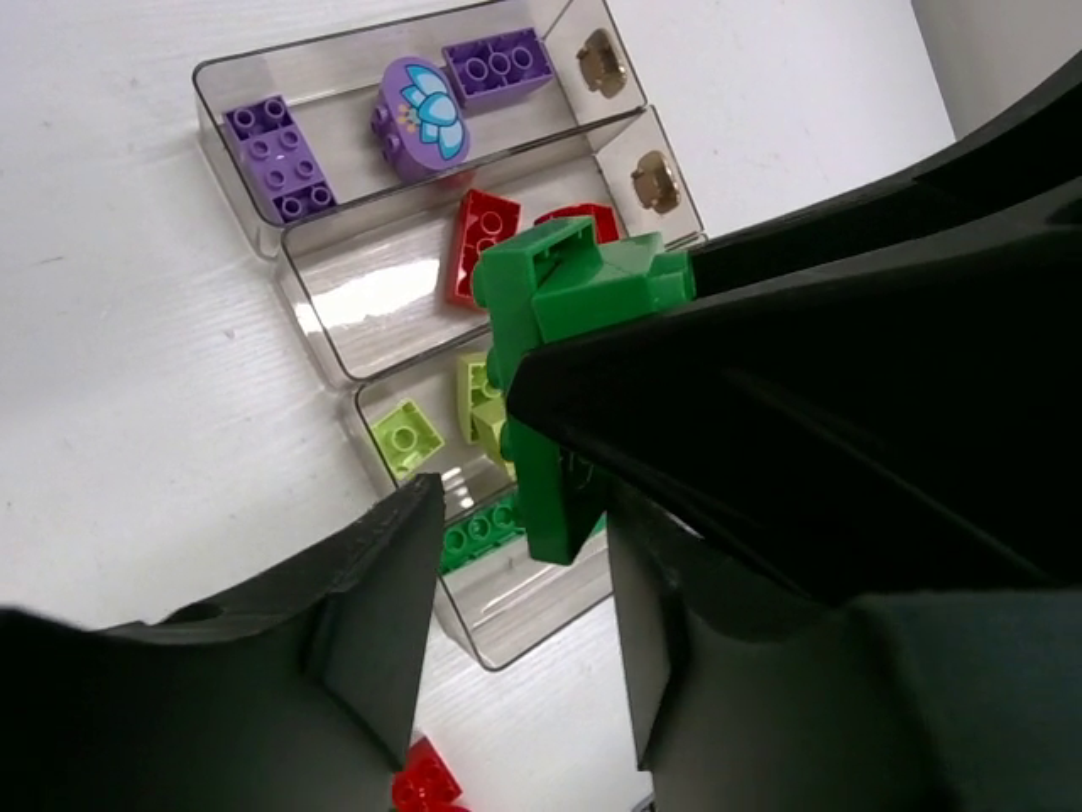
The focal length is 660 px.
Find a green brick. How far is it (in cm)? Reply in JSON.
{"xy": [408, 438], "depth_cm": 35.7}
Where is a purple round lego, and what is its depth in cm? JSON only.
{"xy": [418, 126], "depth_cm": 35.4}
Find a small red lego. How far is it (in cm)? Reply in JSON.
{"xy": [486, 215], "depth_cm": 38.0}
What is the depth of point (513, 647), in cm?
39.6
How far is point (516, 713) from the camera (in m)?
0.394
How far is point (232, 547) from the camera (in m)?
0.334
